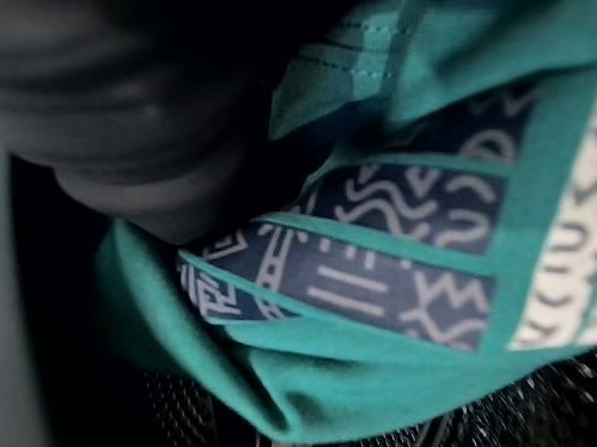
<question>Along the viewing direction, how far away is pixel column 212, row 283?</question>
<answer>74 millimetres</answer>
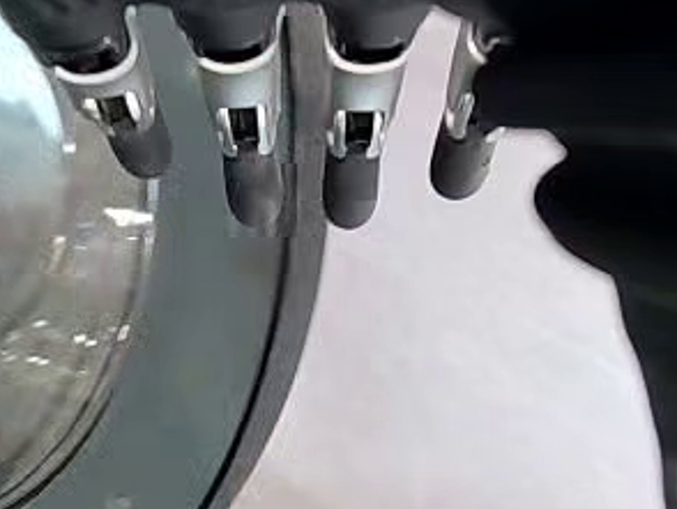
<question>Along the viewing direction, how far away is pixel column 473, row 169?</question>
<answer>170 millimetres</answer>
